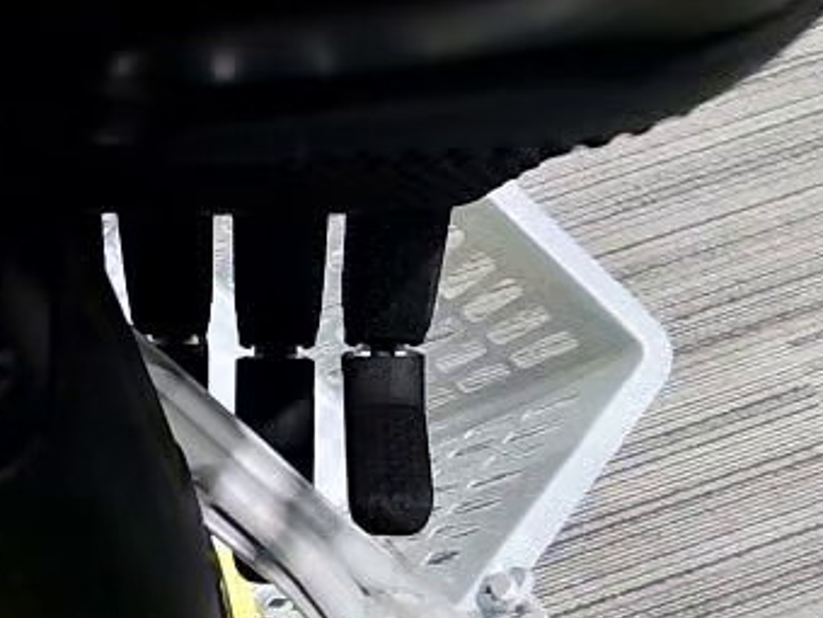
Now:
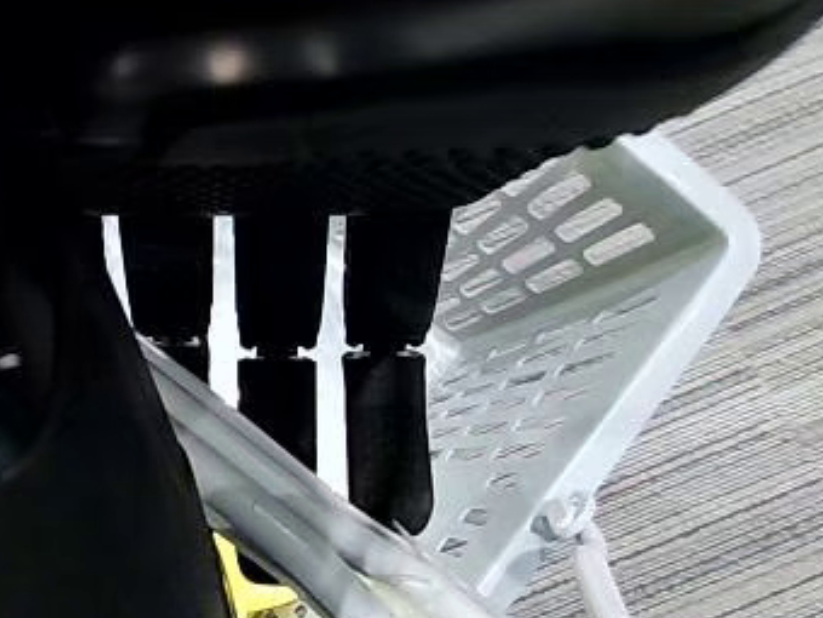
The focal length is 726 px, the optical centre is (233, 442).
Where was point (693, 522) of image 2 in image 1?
[744, 541]
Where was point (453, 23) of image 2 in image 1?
on the gripper
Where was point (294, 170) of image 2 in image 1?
on the gripper
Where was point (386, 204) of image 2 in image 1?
on the gripper
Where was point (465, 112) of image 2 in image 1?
on the gripper
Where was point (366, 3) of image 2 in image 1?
on the gripper
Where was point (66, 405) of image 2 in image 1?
on the gripper
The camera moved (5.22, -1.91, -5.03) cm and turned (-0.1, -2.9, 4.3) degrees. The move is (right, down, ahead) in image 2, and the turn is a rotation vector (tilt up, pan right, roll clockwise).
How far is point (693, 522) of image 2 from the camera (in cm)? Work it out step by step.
In image 1: (744, 541)
Lens distortion: small
Without the rotation = (744, 541) rotated by (0.1, 2.9, -4.3) degrees = (807, 502)
Disparity in x = 807 - 693 = 114 px
Pixels from centre = 807 - 233 = 574 px
Depth = (focal length × move right - pixels from centre × move ahead) / disparity = (726 × 5.22 - 574 × (-5.03)) / 114 = (3789.72 - (-2887.22)) / 114 = 6676.94 / 114 = 58.6 cm
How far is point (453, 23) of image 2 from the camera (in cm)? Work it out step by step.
In image 1: it moves with the camera, so can't triangulate
Depth ≈ 5.1 cm
